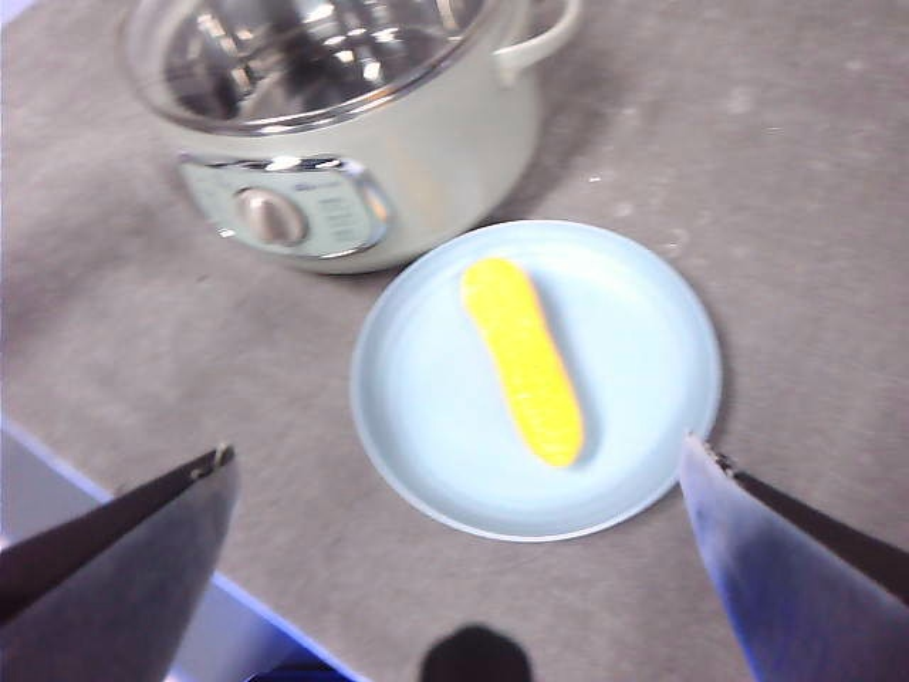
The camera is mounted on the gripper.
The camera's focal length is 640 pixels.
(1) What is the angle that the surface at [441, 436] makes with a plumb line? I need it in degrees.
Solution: 88
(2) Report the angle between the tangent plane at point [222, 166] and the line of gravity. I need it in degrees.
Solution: 17
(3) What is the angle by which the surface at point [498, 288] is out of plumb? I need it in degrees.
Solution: 87
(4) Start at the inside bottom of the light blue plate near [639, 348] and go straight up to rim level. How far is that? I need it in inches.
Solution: 0.7
